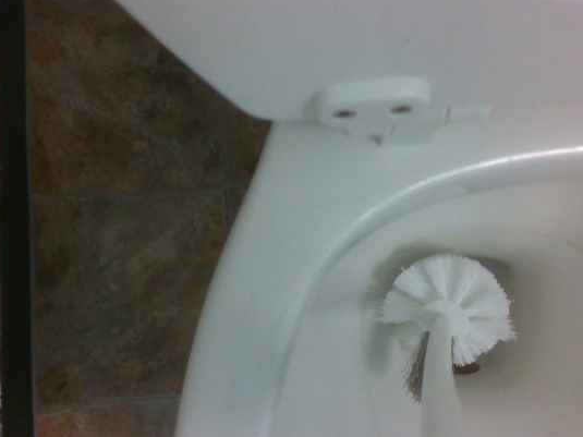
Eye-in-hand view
Q: Determine whether pixel <113, 338> is located at a distance greater than 50 inches from the camera.
A: No.
Q: How much distance lies between pixel <111, 74> and pixel <61, 15>, point to point in inches? Just the number.
A: 3.3
Q: I want to know how far pixel <85, 259> is from the camera. [inches] Just the number.
A: 26.4
